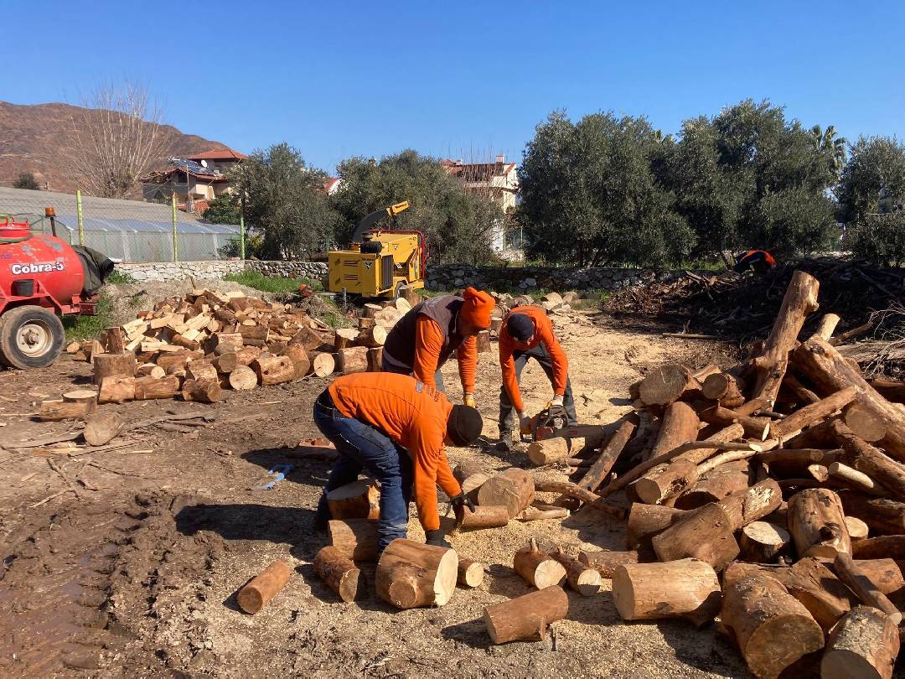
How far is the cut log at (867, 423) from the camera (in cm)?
462.5
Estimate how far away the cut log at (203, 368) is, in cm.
789.5
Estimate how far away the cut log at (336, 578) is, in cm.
360.9
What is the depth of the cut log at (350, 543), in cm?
386.5
